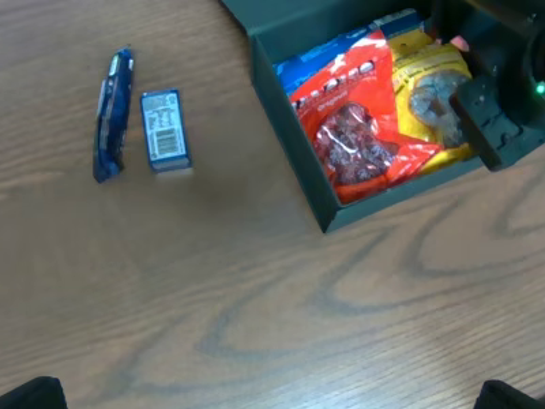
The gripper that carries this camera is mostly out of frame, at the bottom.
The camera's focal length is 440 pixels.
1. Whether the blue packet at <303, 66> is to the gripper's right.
yes
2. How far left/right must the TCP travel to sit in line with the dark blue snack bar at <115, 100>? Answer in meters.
left 0.149 m
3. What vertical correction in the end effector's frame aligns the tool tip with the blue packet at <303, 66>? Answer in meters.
up 0.040 m
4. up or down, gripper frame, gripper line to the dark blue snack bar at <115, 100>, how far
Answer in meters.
up 0.009 m
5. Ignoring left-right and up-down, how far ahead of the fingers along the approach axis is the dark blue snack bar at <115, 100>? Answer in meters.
0.387 m
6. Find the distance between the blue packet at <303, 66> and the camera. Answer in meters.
0.430 m
